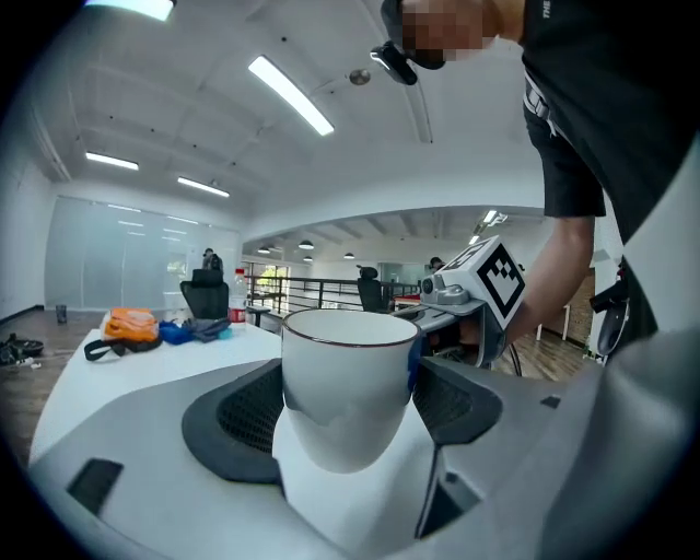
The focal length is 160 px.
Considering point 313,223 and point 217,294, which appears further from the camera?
point 313,223

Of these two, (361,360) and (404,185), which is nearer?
(361,360)

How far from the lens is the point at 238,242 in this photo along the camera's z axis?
4682 mm

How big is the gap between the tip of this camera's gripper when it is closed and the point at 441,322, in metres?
0.069

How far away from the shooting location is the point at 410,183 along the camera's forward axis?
2411 mm

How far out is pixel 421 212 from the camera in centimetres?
245.4

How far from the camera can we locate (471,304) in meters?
0.123

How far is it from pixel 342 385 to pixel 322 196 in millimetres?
3752

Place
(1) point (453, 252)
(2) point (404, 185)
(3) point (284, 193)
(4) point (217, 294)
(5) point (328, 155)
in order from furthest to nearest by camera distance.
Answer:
1. (1) point (453, 252)
2. (3) point (284, 193)
3. (5) point (328, 155)
4. (2) point (404, 185)
5. (4) point (217, 294)

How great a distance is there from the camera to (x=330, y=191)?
3.170 m

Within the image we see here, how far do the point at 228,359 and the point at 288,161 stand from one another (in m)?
4.338

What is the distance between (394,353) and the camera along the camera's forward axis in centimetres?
6.4

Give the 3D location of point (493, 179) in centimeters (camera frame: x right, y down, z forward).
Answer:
(211.0, -149.1, 177.8)

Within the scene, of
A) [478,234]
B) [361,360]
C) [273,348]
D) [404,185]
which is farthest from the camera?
[478,234]

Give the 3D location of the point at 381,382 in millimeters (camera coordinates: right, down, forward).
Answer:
(12, 43, 63)

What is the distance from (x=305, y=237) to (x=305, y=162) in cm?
268.4

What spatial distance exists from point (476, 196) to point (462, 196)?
213mm

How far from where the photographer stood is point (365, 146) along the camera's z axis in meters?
2.747

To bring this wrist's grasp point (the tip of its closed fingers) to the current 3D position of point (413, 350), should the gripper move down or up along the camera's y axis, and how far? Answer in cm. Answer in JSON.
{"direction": "up", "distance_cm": 2.1}

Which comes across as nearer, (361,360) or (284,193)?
(361,360)

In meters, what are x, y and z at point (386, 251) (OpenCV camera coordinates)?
(1.272, -1.061, 5.953)

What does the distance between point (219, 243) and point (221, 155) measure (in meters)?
2.489

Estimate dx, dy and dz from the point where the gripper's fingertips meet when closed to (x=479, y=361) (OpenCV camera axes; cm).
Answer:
(10.2, 1.7, 0.3)

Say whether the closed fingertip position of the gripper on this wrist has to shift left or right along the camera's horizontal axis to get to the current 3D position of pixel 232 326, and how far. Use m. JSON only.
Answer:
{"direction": "left", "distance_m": 0.420}

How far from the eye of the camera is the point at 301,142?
8.848 ft

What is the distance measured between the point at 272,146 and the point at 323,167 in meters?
1.200

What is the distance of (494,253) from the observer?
121 millimetres
